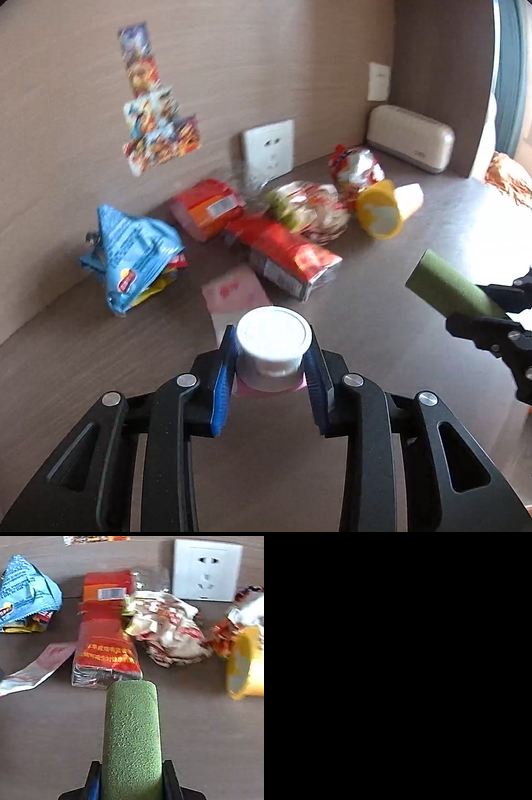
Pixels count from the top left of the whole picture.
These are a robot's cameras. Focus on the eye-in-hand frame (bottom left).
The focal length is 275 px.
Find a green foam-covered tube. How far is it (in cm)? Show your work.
Pixel: (132, 751)
Edges: (101, 780), (163, 780)
Size in pixels = 163 - 101 = 62 px
Physical size: about 2.4 cm
Depth = focal length * physical size / size in pixels = 275 * 2.4 / 62 = 10.6 cm
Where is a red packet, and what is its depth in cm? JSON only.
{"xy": [106, 640], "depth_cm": 22.9}
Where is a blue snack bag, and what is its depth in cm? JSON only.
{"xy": [24, 595], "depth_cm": 26.9}
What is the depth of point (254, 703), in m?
0.223
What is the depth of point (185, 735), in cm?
20.3
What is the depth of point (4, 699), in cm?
23.4
